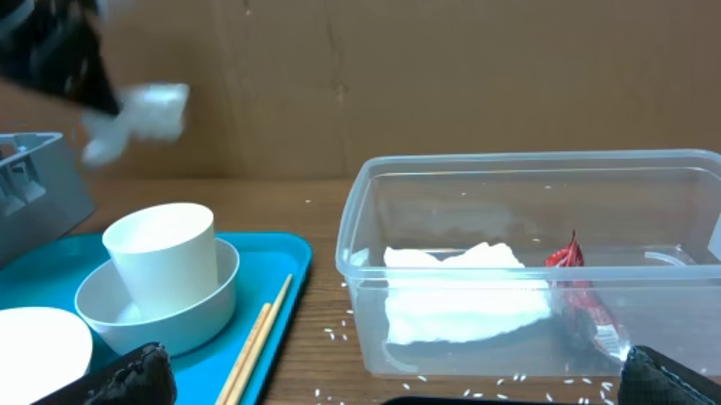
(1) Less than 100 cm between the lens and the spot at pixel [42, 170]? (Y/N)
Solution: Y
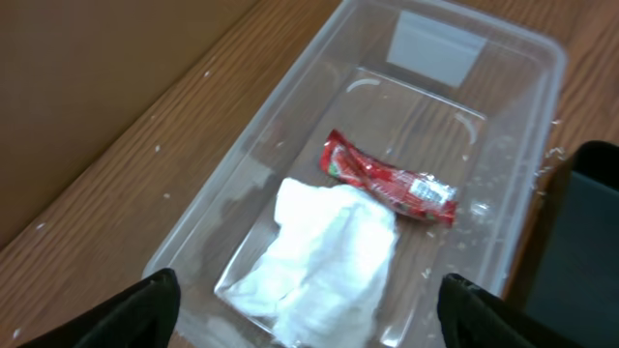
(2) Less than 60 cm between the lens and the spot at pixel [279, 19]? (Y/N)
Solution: Y
